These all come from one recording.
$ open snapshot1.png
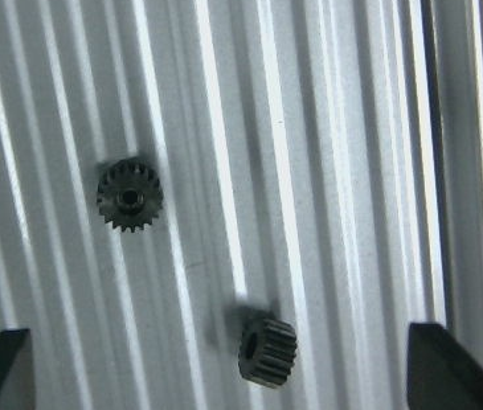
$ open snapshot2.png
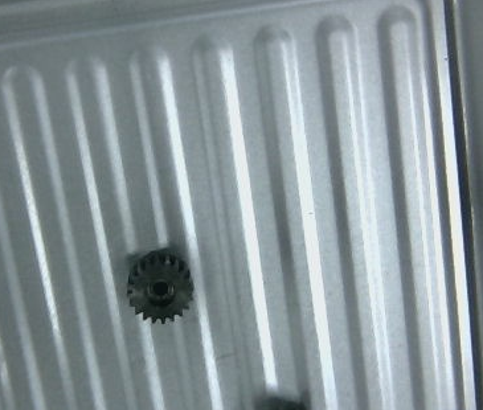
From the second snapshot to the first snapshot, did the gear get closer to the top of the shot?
yes
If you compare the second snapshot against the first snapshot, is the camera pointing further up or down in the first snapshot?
down
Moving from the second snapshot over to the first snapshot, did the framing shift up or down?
down
